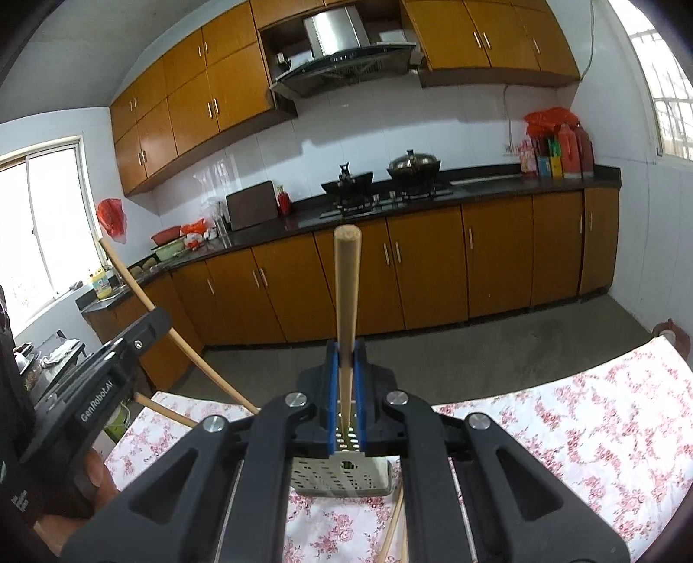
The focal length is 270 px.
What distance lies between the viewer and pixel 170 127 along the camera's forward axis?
4.362 feet

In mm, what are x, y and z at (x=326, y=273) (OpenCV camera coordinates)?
(-99, -46, 1398)

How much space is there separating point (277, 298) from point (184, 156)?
1.233 m

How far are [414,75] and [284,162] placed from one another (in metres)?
1.094

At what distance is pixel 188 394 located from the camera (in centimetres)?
139.8

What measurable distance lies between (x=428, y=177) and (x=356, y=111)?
691 mm

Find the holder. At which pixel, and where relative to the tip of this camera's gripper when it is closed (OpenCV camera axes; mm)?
(342, 478), offset (-4, 170, 96)

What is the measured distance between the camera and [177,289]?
162.5cm

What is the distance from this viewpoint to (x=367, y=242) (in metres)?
1.288

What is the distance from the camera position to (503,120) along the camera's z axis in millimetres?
1317

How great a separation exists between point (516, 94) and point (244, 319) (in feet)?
8.009

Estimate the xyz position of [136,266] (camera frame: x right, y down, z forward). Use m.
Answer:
(-1.747, -0.135, 1.724)

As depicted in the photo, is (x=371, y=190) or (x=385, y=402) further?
(x=371, y=190)

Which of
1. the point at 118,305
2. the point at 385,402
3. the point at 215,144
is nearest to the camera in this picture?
the point at 385,402

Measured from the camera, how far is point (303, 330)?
1589 mm

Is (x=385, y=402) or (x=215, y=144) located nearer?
(x=385, y=402)

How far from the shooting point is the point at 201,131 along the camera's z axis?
132.7 centimetres

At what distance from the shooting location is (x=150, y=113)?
1.284 metres
